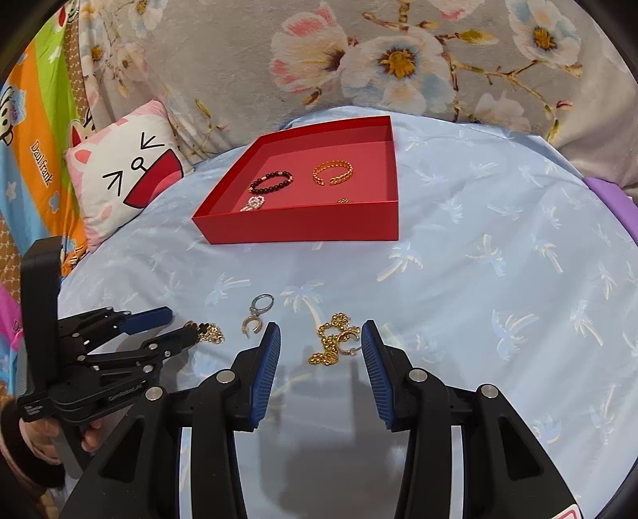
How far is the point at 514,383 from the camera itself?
112mm

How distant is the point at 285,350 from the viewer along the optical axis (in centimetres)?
17.7

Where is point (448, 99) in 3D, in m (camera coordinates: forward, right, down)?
(0.347, 0.247, -0.326)

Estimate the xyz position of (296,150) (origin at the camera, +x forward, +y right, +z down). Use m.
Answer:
(0.420, -0.045, -0.219)

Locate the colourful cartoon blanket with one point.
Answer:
(38, 160)

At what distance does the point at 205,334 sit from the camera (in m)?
0.199

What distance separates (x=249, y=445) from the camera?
0.126 meters

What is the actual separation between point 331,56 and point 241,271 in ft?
1.395

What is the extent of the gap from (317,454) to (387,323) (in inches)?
4.11

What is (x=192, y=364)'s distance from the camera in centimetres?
17.9

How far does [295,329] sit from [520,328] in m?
0.180

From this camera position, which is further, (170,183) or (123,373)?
(170,183)

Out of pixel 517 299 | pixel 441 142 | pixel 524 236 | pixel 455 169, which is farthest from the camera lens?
pixel 441 142

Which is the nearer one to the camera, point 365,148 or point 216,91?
point 365,148

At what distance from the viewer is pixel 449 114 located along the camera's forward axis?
1.228 feet

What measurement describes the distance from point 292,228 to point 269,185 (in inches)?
6.03

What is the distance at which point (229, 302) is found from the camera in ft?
0.733

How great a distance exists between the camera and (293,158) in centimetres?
40.6
